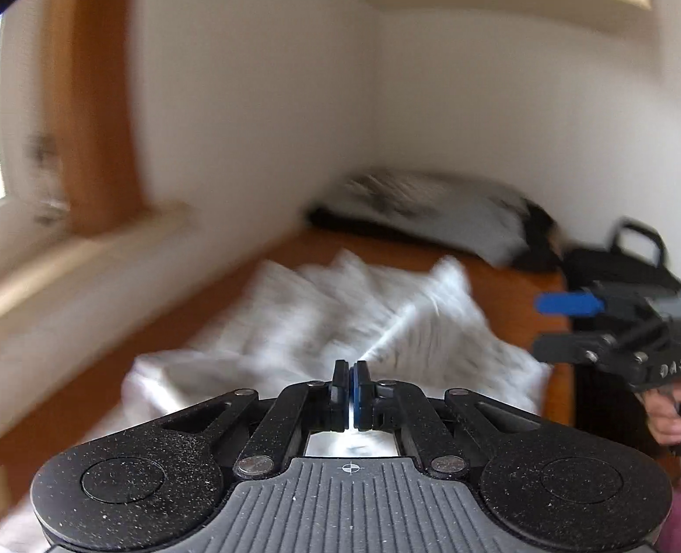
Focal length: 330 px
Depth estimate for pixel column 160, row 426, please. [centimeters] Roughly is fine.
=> Maybe 7 cm.
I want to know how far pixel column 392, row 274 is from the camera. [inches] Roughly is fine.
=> It's about 16 in away.
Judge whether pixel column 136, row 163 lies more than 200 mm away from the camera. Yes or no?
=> Yes.
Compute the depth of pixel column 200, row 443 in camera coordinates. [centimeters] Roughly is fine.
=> Estimated at 6 cm.
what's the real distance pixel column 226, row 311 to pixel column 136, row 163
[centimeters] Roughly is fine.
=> Looks like 19 cm.
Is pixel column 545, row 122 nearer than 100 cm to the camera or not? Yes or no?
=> Yes.
